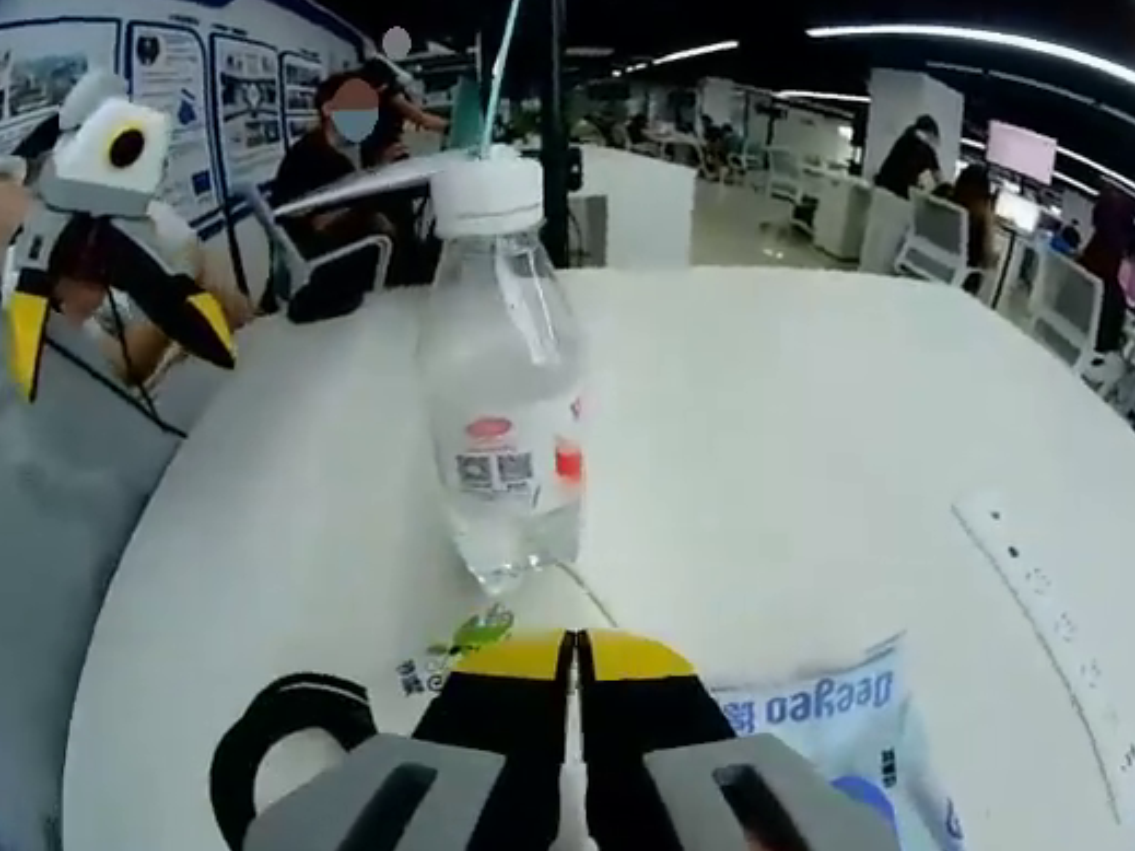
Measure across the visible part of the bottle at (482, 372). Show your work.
Real span ≈ 5.1 cm
Edge pixels: (422, 382), (582, 357)
Span in the image = √((582 - 422)² + (382 - 357)²) = 162 px
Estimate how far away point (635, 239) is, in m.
1.898
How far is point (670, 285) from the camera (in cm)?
52.6
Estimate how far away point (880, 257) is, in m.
2.646
